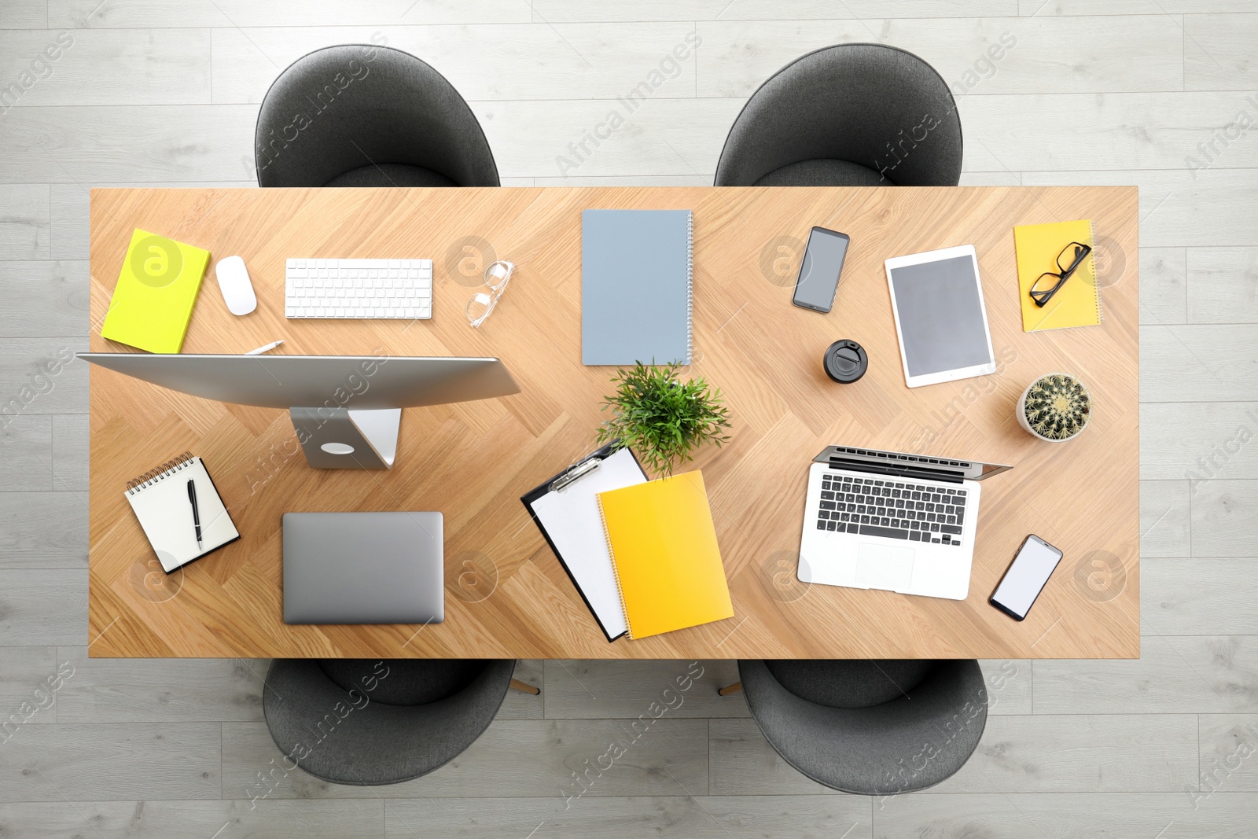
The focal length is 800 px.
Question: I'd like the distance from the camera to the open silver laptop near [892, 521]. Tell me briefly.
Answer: I'd say 1.50 metres.

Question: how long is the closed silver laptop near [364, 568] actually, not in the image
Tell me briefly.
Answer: Estimated 0.30 metres.

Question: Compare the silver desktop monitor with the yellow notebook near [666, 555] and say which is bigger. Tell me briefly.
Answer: I'd go with the silver desktop monitor.

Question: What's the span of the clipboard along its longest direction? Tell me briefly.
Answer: 0.34 metres.

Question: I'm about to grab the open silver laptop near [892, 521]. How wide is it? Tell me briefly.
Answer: About 0.33 metres.

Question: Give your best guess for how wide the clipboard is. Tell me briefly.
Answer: 0.22 metres wide.

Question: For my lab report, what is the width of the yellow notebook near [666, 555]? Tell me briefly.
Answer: I'd say 0.20 metres.

